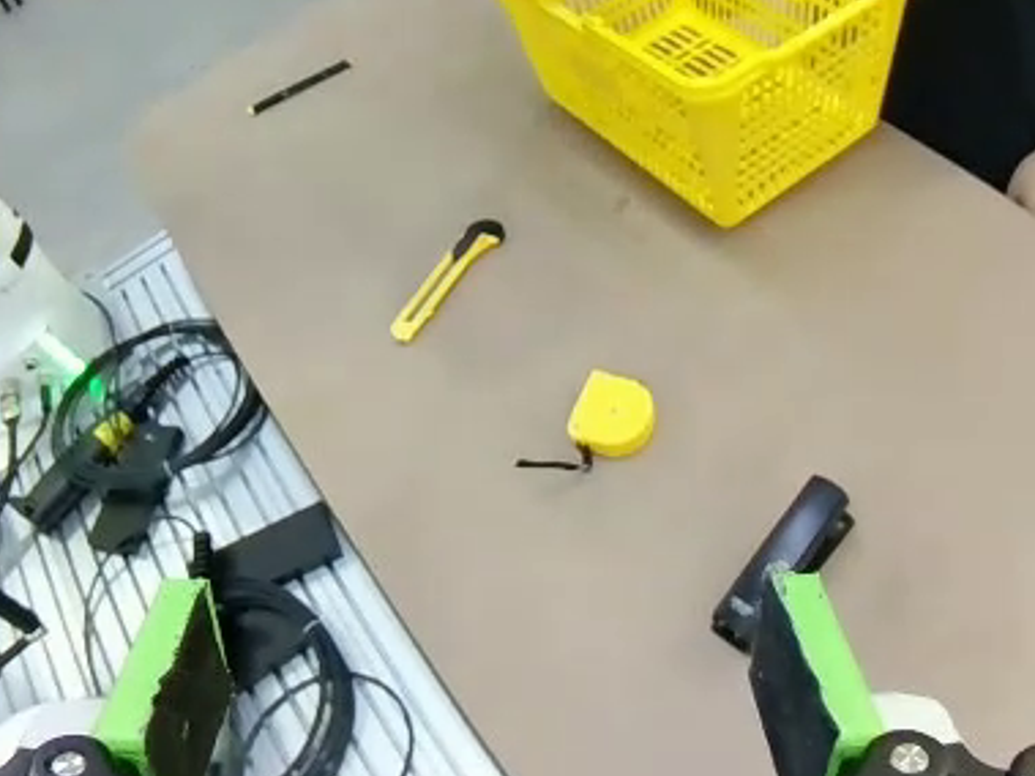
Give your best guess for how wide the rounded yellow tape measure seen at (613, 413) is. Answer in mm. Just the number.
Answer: 63
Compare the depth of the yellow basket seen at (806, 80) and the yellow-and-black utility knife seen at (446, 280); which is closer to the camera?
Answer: yellow basket
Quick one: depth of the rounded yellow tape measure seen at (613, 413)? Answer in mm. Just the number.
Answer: 709
